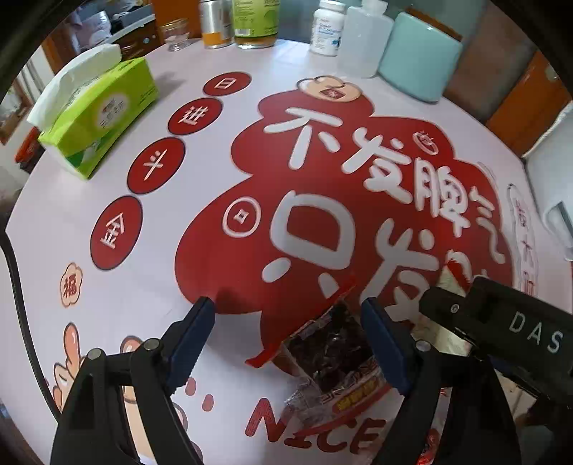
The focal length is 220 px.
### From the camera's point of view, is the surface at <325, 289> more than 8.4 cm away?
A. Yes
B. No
A.

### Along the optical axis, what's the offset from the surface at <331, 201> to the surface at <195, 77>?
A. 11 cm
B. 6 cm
B.

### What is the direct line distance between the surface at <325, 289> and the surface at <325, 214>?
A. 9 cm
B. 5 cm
B.

